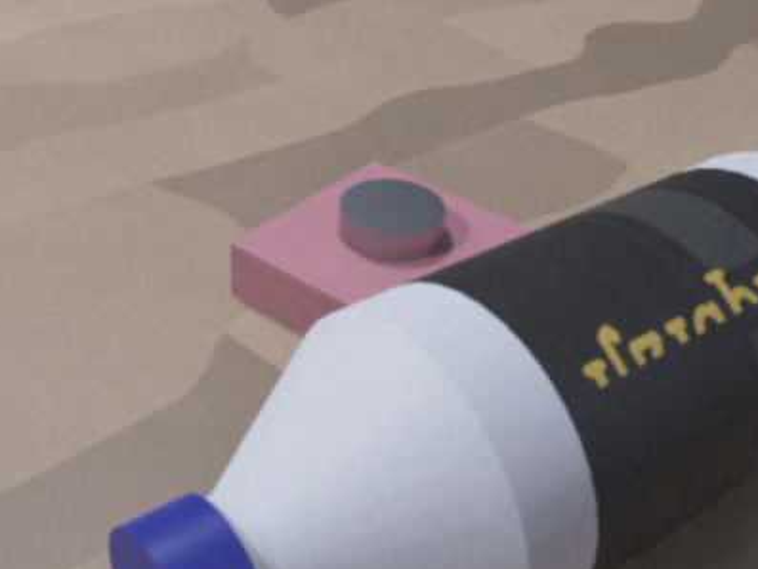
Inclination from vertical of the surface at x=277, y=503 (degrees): 56
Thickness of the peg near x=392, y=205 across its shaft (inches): 1.1
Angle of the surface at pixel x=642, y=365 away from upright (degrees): 51
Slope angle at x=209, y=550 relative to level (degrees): 17
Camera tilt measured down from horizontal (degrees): 35
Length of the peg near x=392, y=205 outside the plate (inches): 0.3
